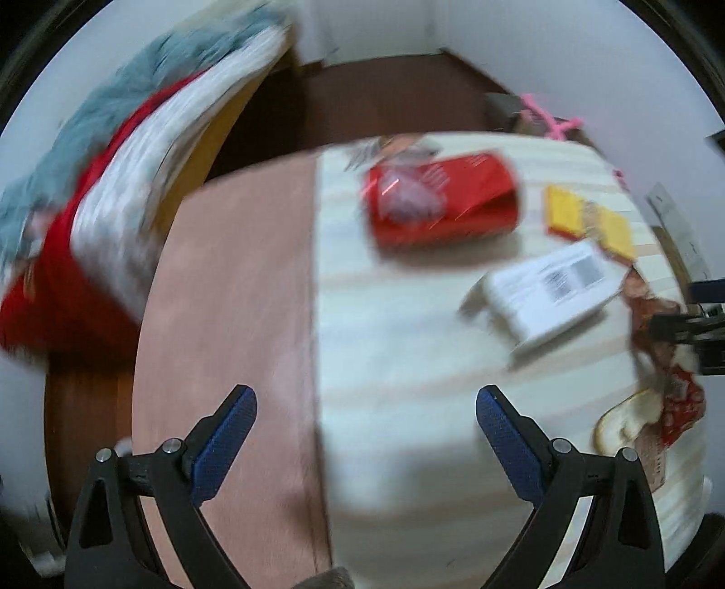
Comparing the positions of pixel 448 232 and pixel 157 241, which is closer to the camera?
pixel 448 232

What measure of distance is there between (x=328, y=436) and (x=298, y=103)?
1.68 m

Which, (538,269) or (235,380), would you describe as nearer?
(538,269)

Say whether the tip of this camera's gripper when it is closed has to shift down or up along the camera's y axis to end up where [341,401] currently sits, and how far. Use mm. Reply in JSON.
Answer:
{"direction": "down", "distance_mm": 21}

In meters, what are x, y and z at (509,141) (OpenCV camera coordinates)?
(0.163, -0.187, 0.239)

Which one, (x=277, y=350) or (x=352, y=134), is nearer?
(x=277, y=350)

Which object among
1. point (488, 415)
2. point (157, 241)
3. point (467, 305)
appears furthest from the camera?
point (157, 241)

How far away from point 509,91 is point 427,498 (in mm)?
1633

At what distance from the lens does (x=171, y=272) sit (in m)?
0.23

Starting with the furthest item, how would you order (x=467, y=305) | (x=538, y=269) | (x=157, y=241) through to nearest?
(x=157, y=241), (x=467, y=305), (x=538, y=269)

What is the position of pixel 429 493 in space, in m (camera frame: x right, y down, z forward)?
(0.037, 0.106, 0.130)

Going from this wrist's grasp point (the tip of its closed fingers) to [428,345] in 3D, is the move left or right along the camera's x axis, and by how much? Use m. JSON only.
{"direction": "right", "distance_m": 0.039}

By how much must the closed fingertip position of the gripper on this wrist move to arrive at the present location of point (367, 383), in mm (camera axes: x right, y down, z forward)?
(2, 10, 31)

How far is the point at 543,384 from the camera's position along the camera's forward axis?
143 mm

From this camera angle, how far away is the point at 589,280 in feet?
0.45

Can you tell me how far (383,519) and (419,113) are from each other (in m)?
1.37

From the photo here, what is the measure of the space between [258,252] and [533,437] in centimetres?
22.2

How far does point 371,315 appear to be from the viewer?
0.18 m

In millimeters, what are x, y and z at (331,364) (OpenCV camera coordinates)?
(-21, 35, 170)

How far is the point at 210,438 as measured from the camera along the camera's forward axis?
6.8cm

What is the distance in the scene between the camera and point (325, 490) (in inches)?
5.46

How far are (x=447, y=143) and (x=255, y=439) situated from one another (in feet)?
1.03

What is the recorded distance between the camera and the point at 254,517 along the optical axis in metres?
0.13

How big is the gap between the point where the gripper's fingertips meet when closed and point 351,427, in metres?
0.04

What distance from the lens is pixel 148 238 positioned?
1.042ft

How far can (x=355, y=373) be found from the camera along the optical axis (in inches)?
6.50

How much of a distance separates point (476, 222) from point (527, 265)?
0.137 ft
